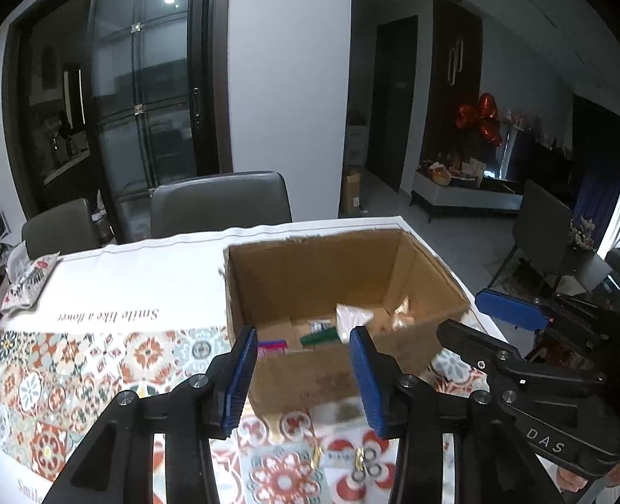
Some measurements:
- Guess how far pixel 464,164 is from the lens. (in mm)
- Close to 2216 millimetres.
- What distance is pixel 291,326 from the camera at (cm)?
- Looks like 36.6 centimetres.
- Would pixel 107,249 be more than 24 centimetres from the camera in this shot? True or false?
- True
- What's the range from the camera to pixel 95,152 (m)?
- 1.020 metres.
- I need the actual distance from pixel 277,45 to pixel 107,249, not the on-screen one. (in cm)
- About 111.4 centimetres, straight-line.
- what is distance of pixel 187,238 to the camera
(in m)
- Roughly 0.568 metres from the viewpoint.
